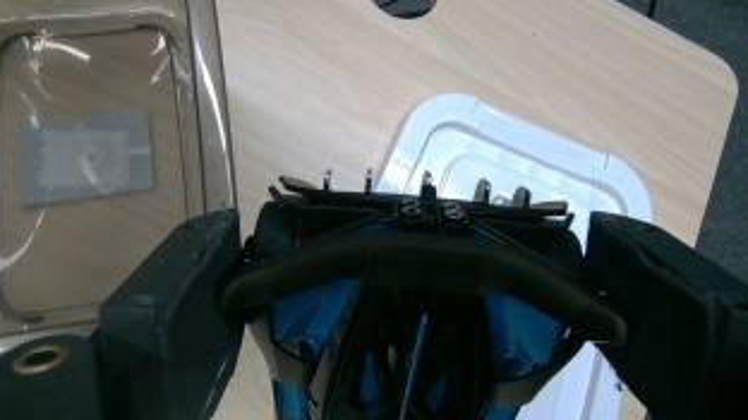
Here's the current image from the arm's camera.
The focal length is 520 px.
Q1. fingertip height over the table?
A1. The drop is 18.6 cm.

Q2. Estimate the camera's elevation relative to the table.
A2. It's 29.3 cm up.

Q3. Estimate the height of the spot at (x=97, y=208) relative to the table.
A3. It's 0.0 cm up.

